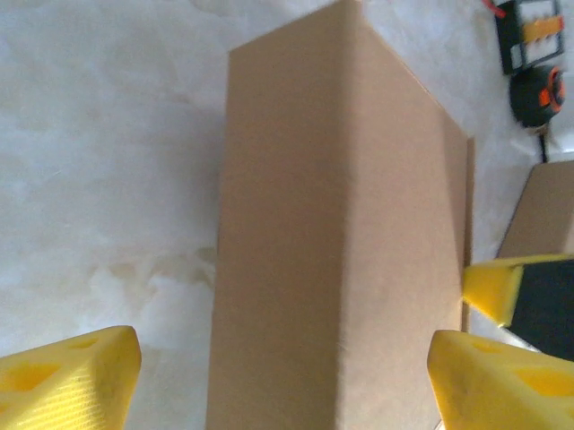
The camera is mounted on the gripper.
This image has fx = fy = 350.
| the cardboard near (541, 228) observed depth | 34.1 cm |
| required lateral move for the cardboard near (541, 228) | Right |
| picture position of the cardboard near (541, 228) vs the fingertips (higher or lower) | Higher |
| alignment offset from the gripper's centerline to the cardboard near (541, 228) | Right 25.2 cm / down 8.7 cm |
